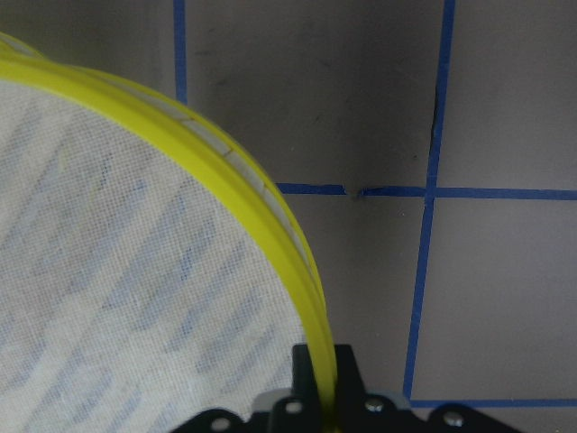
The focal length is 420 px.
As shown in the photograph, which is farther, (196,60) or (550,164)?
(550,164)

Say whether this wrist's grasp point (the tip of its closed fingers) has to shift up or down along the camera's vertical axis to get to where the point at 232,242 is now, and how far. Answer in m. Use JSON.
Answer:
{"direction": "up", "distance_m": 0.050}

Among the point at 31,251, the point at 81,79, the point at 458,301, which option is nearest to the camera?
the point at 81,79

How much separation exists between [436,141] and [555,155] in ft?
0.388

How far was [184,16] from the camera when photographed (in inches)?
14.16

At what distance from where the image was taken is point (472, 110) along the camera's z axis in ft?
1.269

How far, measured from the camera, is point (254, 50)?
36.8cm

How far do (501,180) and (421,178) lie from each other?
7.9 cm

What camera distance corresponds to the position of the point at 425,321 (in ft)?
1.435

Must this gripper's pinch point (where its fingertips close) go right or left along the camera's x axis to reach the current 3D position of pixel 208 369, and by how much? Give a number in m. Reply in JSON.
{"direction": "left", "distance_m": 0.043}

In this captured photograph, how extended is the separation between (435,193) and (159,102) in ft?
1.104

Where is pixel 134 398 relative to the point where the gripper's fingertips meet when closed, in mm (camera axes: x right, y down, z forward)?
(-73, 12, 2)

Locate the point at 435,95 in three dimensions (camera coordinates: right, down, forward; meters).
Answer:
(0.130, -0.109, 0.382)

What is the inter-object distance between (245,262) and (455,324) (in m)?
0.361

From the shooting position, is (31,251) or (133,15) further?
(133,15)

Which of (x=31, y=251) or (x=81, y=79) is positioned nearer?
(x=81, y=79)

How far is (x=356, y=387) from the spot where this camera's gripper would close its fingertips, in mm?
36

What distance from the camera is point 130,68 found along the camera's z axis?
14.49 inches

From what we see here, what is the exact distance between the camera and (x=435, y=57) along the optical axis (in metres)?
0.374

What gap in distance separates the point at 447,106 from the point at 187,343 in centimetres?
32.8

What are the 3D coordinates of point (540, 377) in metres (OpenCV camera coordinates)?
(0.273, 0.181, 0.459)

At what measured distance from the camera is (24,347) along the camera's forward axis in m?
0.156

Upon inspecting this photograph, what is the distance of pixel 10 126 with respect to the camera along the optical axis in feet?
0.432

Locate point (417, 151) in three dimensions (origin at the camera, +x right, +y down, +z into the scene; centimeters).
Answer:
(11.7, -5.9, 39.4)

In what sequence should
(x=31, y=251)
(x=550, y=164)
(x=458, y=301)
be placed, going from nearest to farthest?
(x=31, y=251) < (x=550, y=164) < (x=458, y=301)

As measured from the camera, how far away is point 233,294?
0.152 m

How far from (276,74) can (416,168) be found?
157 millimetres
